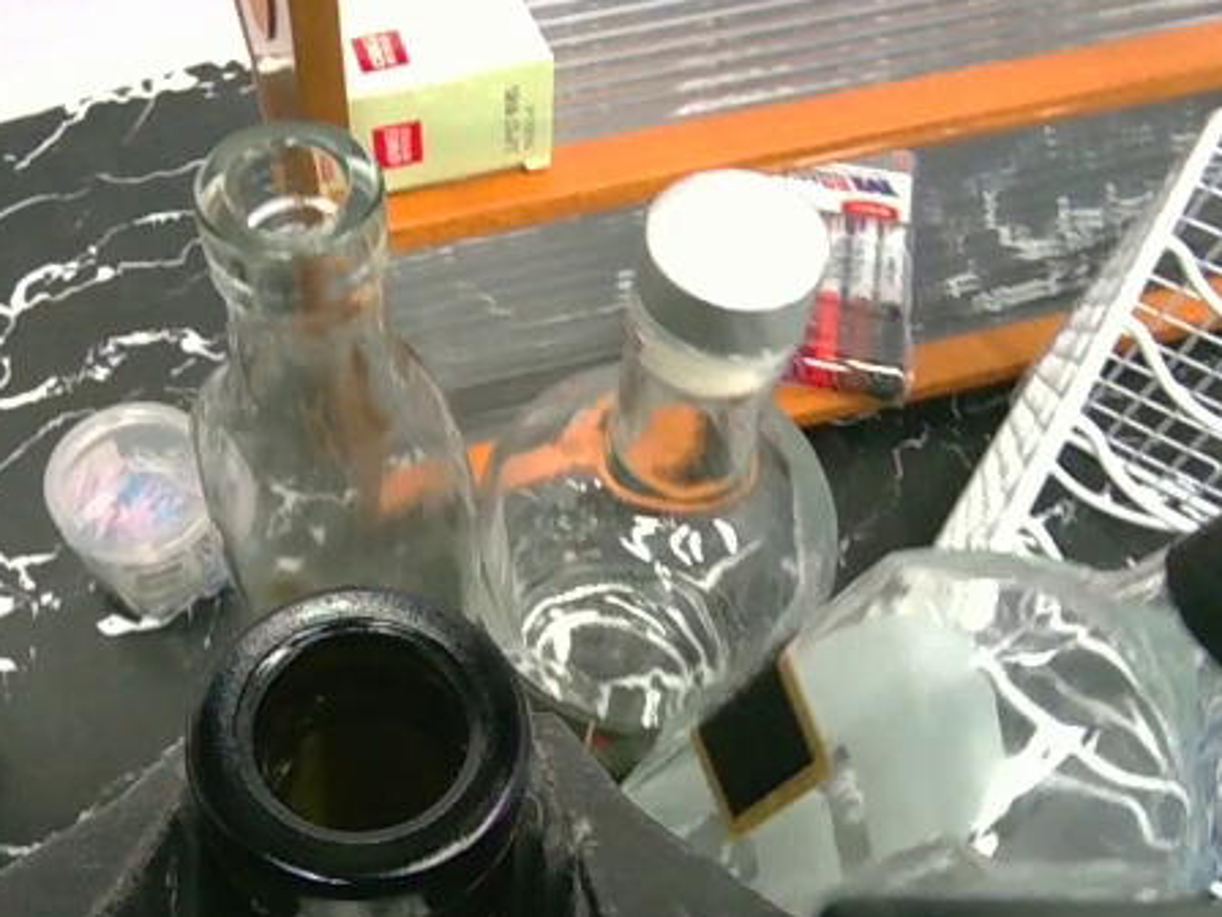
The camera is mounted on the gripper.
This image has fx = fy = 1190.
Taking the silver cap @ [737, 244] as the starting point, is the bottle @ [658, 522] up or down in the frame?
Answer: Down
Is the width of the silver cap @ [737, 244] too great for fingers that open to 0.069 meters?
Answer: Nope
